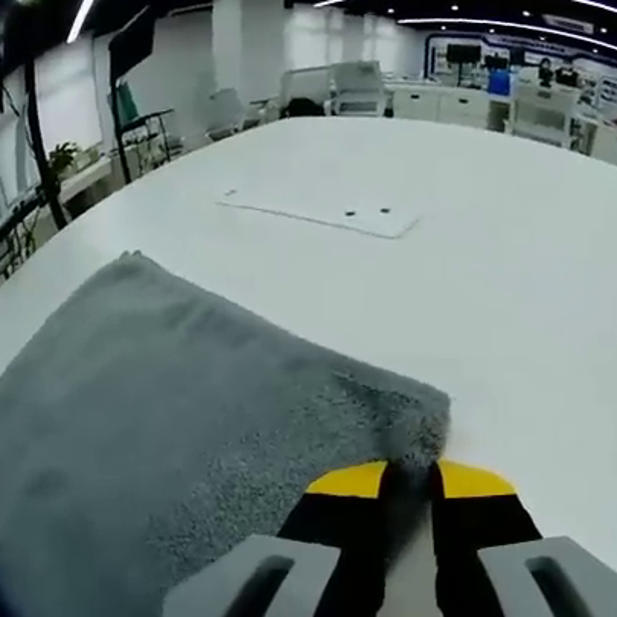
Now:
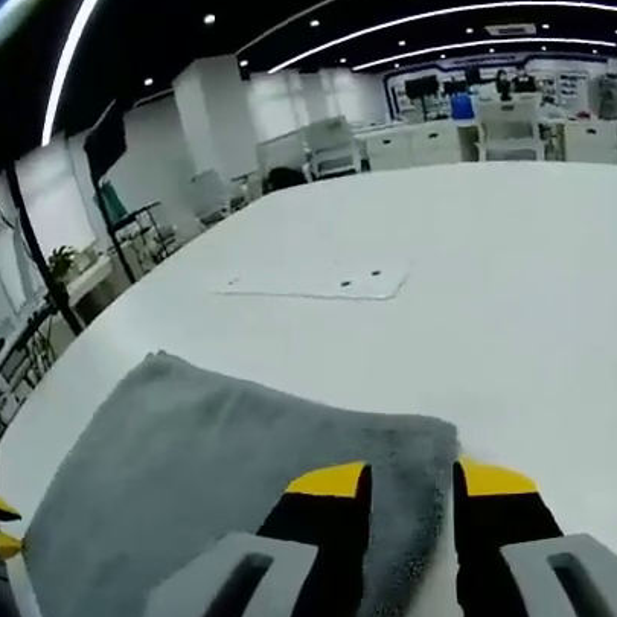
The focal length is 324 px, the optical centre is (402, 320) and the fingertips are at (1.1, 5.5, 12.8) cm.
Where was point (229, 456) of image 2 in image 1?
[189, 374]
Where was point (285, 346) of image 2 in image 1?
[272, 266]
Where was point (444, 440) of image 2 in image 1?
[434, 414]
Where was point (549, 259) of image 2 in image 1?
[569, 246]
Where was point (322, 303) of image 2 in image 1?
[321, 230]
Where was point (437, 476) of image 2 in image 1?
[423, 459]
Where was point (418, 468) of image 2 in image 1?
[402, 445]
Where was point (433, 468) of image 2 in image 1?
[418, 450]
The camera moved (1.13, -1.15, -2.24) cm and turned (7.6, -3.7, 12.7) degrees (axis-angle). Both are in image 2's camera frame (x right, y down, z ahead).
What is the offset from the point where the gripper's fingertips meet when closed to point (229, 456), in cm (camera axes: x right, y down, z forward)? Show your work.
In image 1: (189, 374)
Lens distortion: too large to triangulate
Depth by eye ~ 18.0 cm
Right of the camera ~ -11.6 cm
Down from the camera ~ 9.1 cm
From the fingertips = (right, down, depth) - fingertips = (-11.6, 9.1, 18.0) - (1.1, 5.5, 12.8) = (-12.7, 3.6, 5.2) cm
Between the fingers? no
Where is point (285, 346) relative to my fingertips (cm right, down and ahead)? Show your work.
In image 1: (272, 266)
Lens distortion: too large to triangulate
Depth by eye ~ 26.6 cm
Right of the camera ~ -10.1 cm
Down from the camera ~ 2.2 cm
From the fingertips = (right, down, depth) - fingertips = (-10.1, 2.2, 26.6) - (1.1, 5.5, 12.8) = (-11.2, -3.3, 13.8) cm
Between the fingers? no
